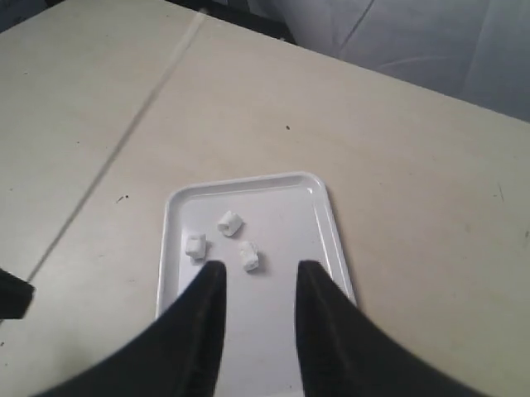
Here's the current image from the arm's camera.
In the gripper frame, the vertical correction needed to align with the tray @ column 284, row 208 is 127 millimeters down.
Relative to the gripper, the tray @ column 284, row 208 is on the right.
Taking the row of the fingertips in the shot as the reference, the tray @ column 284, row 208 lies above it.
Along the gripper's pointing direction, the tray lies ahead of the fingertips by 339 millimeters.
